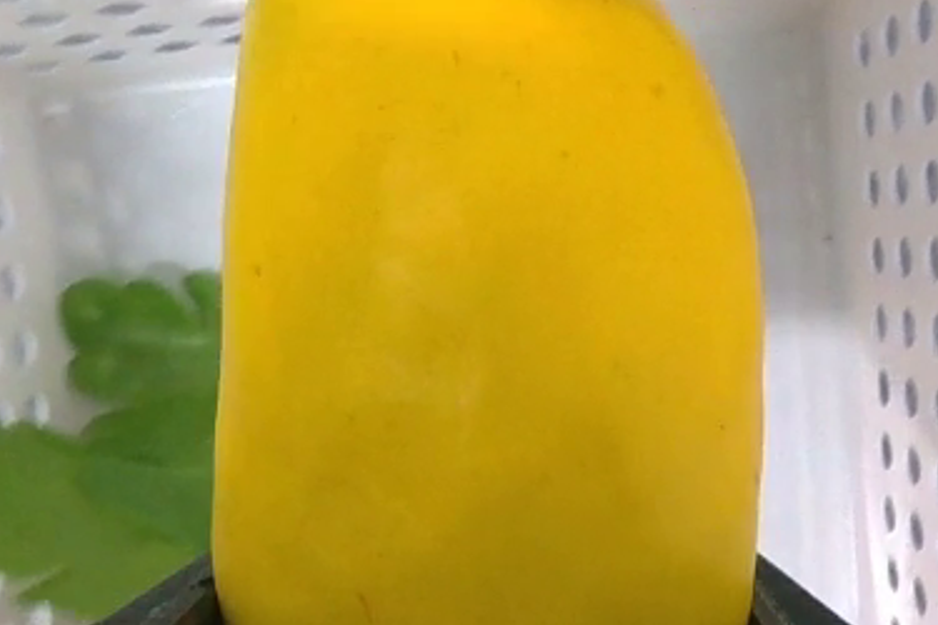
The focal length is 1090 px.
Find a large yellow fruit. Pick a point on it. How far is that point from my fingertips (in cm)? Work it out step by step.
Where the fingertips would meet: at (492, 561), depth ≈ 14.9 cm
Large yellow fruit: at (489, 431), depth ≈ 9.8 cm
Forward = object depth - fingertip depth = 9.8 - 14.9 = -5.1 cm
Right of the fingertips ≈ 0.2 cm
Down from the fingertips ≈ -1.8 cm
Straight-line distance = √(forward² + right² + down²) = √((-5.1)² + 0.2² + (-1.8)²) = 5.4 cm
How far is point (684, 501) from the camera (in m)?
0.105
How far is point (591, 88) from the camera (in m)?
0.095
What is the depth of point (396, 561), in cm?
10.3
